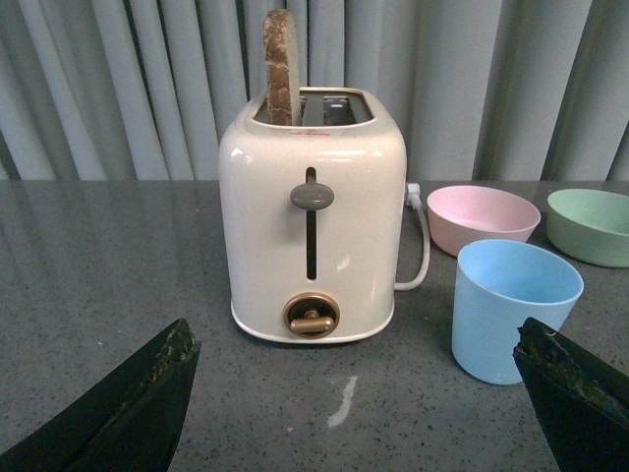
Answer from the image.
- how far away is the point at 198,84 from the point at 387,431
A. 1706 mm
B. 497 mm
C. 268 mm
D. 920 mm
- B
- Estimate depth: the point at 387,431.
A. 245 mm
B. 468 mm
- A
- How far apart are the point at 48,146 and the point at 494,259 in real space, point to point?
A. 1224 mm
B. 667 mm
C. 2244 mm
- B
